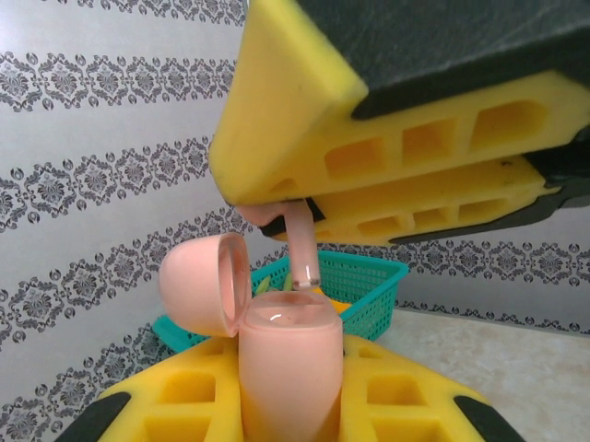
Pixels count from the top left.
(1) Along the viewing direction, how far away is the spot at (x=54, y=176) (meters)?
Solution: about 0.470 m
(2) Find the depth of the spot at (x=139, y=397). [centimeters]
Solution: about 6.1 cm
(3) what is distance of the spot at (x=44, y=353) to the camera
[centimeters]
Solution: about 45.9 cm
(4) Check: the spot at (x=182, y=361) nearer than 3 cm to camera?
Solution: no
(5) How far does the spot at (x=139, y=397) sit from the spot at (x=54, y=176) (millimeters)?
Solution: about 504 mm
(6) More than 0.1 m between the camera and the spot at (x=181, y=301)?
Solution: no
